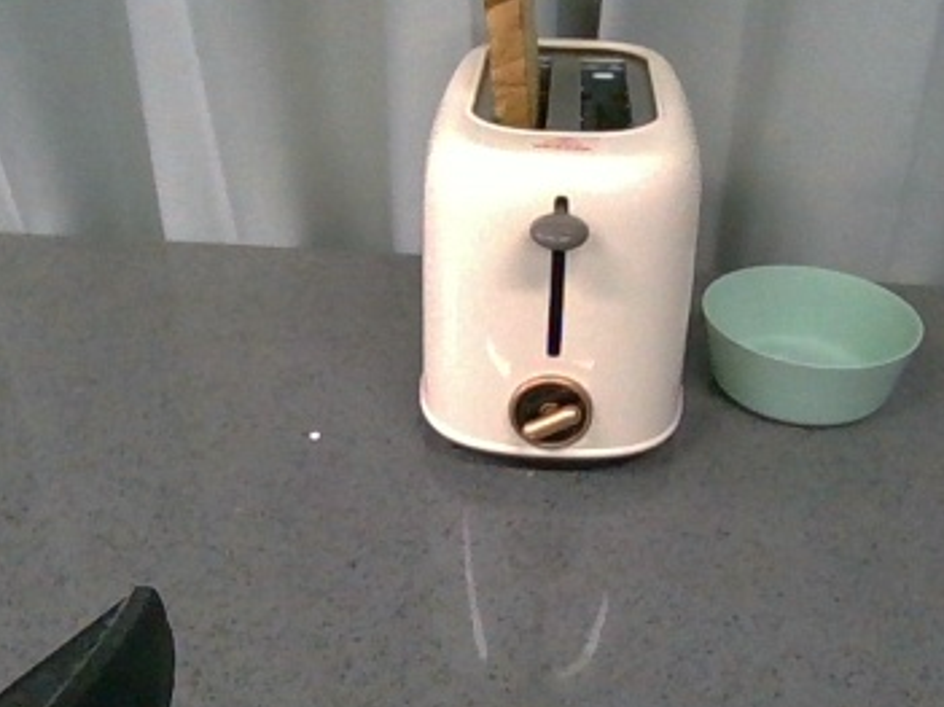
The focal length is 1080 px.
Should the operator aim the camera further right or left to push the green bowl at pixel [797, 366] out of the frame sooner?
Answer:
left
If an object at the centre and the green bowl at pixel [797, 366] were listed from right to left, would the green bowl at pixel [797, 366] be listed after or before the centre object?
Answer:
before
